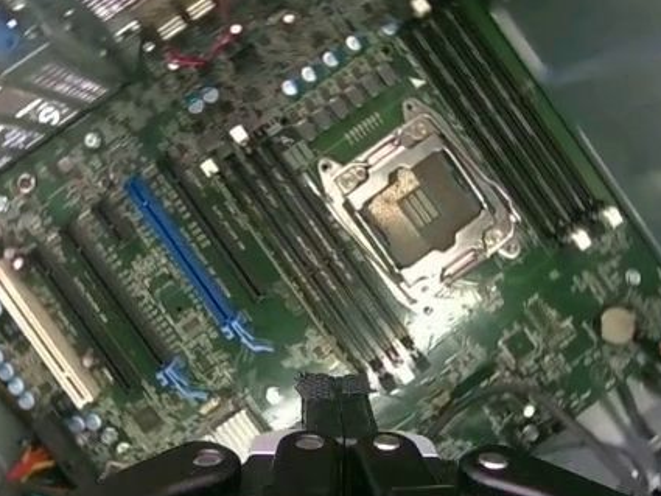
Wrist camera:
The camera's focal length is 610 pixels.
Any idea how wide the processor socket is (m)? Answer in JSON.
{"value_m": 0.075}
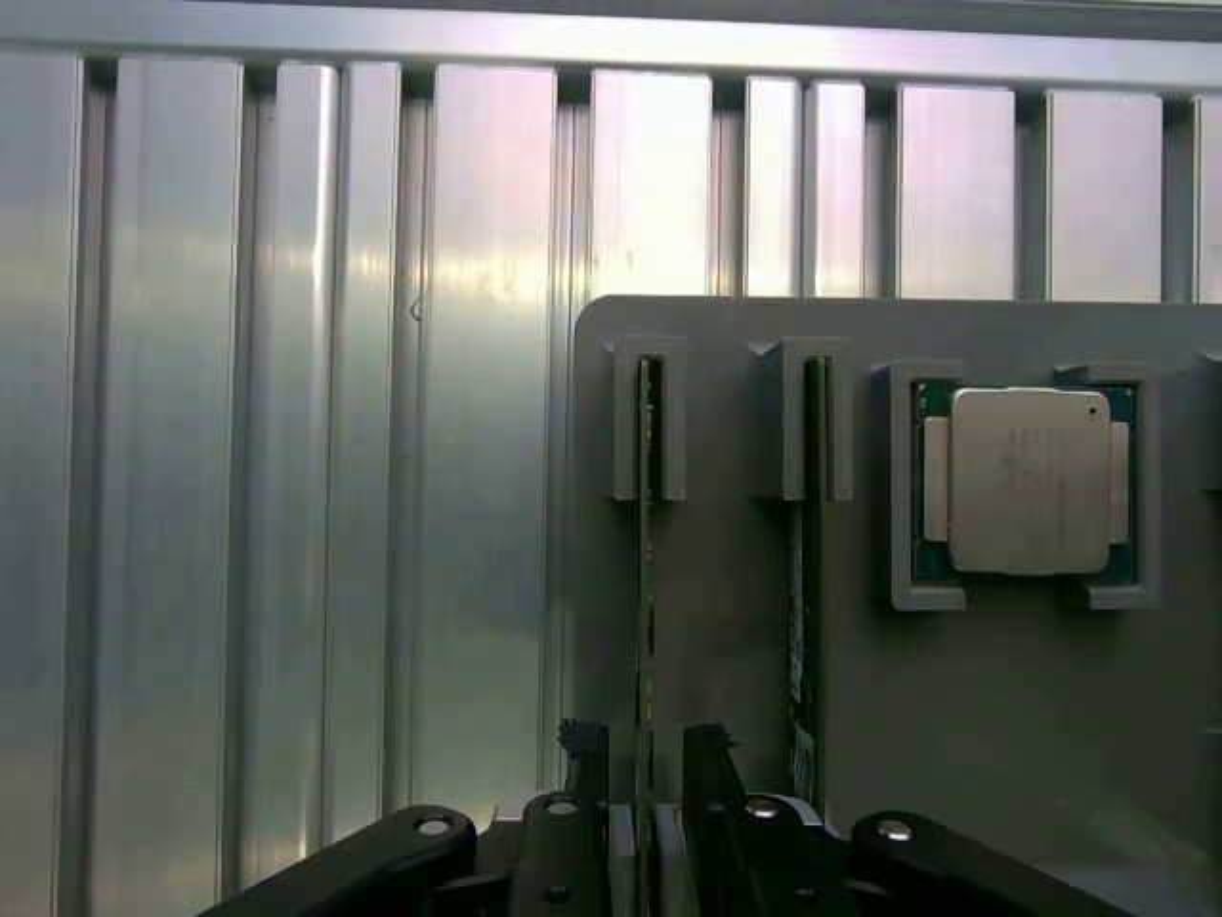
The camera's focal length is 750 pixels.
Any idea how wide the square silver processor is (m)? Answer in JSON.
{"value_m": 0.038}
